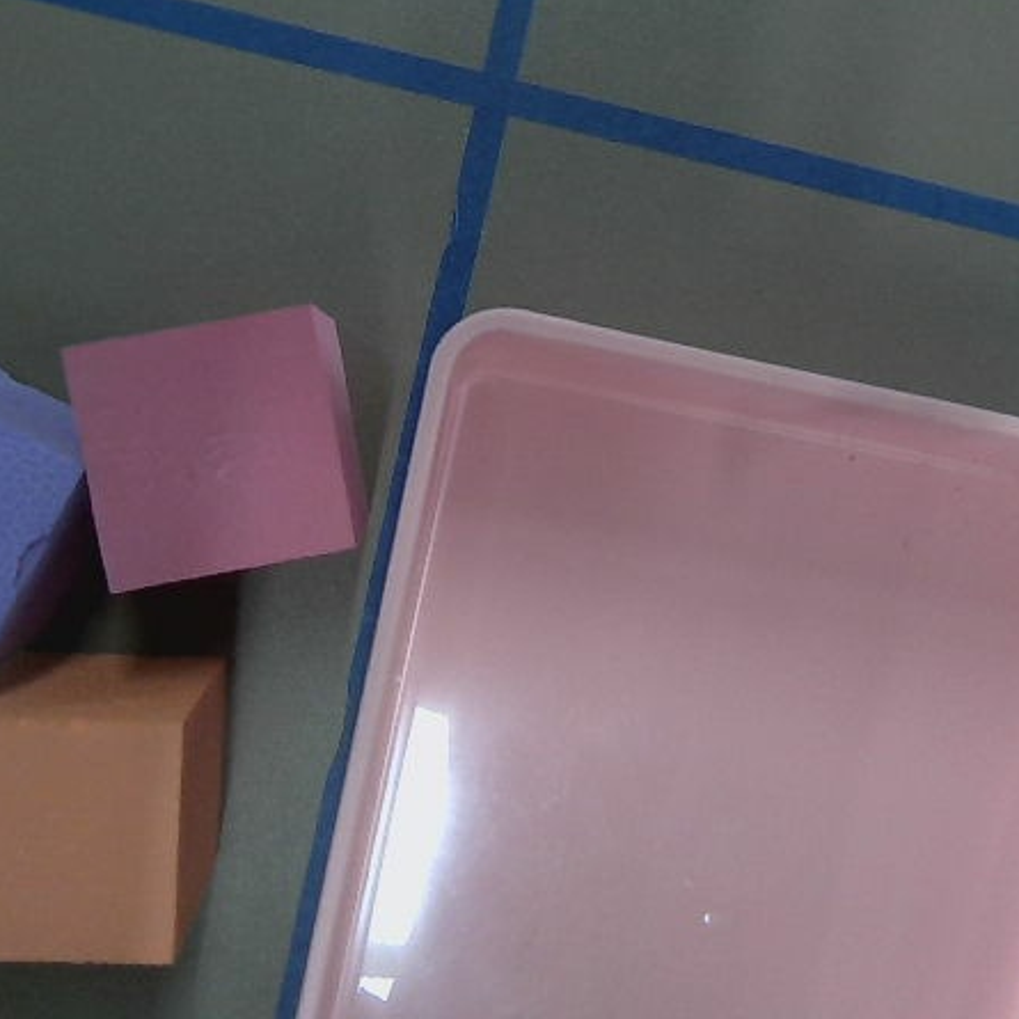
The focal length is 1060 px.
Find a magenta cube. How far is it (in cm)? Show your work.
Location: (214, 424)
Edge pixels: (196, 326), (239, 567)
Apparent size = sqrt((239 - 196)**2 + (567 - 326)**2) = 245 px
Actual size ~ 5.6 cm
Distance = focal length * actual size / apparent size = 1060 * 5.6 / 245 = 24.2 cm
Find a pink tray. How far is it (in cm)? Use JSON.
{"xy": [795, 697], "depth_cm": 32.1}
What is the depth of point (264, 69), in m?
0.29
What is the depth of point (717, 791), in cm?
32.2
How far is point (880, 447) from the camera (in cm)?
31.5
